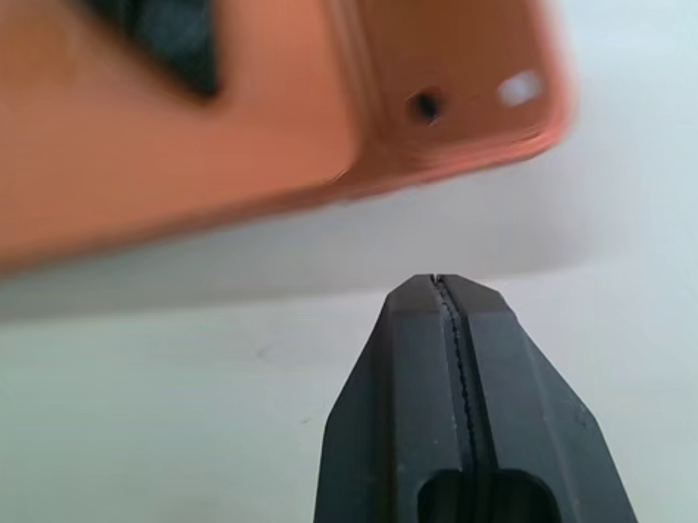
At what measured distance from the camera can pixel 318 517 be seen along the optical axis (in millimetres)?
58

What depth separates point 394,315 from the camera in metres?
0.075

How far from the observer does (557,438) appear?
6.0 cm

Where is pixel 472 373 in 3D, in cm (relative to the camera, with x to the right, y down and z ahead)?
(1.4, 1.3, 6.7)

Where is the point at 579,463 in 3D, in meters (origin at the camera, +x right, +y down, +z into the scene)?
(0.024, 0.021, 0.059)

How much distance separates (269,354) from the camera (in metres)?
0.123

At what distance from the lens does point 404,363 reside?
0.068m

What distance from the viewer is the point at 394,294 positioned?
8.1 cm

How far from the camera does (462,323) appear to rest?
74mm

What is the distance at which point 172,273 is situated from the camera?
129 mm

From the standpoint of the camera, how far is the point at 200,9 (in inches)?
4.47

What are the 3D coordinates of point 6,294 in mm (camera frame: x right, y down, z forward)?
(-70, 7, 122)
